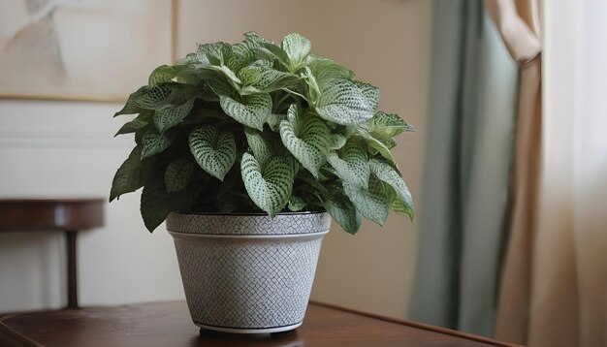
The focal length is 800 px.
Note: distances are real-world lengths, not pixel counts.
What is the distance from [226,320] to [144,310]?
375 millimetres

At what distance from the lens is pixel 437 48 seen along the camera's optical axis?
241cm

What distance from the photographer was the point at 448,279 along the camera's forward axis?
232 centimetres

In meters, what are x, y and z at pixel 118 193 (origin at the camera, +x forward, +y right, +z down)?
(1.19, -0.28, 0.03)

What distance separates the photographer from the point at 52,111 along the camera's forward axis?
2619 millimetres

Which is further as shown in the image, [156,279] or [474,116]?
[156,279]

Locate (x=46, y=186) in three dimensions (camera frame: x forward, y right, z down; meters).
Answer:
(2.63, -0.85, 0.04)

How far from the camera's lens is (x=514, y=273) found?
2016 mm

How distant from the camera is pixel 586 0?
6.19ft

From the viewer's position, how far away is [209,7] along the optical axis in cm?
282

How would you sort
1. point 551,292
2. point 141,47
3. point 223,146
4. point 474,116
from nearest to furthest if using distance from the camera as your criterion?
point 223,146 < point 551,292 < point 474,116 < point 141,47

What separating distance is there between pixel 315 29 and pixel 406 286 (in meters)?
1.05

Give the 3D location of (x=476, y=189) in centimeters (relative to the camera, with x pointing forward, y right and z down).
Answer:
(215, 47, 4)

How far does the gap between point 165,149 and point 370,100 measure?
31 cm

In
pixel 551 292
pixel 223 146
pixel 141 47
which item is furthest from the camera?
pixel 141 47

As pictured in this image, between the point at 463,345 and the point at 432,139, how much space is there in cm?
125

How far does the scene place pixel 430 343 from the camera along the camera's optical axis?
3.94ft

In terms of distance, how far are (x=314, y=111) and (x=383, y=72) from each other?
5.16 feet

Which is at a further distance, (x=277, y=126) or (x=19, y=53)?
(x=19, y=53)

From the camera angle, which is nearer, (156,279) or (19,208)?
(19,208)

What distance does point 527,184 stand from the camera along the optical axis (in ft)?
6.61

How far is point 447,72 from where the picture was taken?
7.72 ft

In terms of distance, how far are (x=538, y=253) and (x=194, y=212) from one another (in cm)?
106
